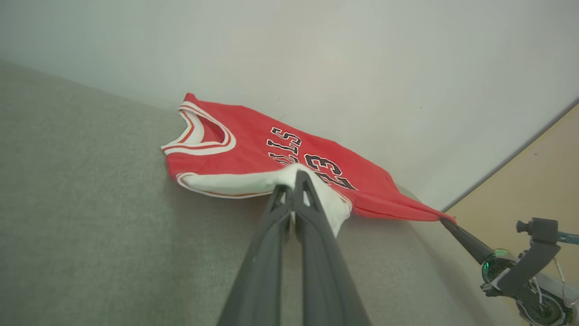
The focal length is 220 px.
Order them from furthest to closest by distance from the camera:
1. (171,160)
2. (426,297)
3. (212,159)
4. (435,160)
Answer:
(435,160) > (426,297) > (212,159) > (171,160)

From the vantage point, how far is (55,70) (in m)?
0.320

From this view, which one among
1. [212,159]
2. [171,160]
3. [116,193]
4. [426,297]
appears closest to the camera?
[116,193]

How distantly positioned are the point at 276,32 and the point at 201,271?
0.400 metres

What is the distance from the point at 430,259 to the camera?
364mm

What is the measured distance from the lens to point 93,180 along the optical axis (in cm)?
15.7

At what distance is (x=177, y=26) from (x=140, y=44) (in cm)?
6.6

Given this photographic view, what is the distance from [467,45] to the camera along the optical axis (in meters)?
0.523

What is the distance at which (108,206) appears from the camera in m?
0.150

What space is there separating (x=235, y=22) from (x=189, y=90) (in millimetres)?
144

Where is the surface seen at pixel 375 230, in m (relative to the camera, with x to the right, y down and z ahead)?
(0.137, 0.090, 0.344)

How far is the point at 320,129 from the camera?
56.3 centimetres

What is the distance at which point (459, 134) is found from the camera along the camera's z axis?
0.758m

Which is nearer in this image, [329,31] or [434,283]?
[434,283]

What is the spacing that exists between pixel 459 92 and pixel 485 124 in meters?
0.258

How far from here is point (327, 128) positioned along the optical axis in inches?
22.30

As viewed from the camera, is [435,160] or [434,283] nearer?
[434,283]

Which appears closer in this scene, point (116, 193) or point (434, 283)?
point (116, 193)

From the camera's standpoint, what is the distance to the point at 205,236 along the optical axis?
0.175 metres

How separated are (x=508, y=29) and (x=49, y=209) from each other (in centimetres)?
89.8

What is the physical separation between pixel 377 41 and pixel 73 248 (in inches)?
22.07

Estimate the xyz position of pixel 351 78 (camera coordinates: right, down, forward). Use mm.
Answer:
(142, -216, 493)

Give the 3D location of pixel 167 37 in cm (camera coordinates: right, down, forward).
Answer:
(-19.5, -21.8, 34.2)
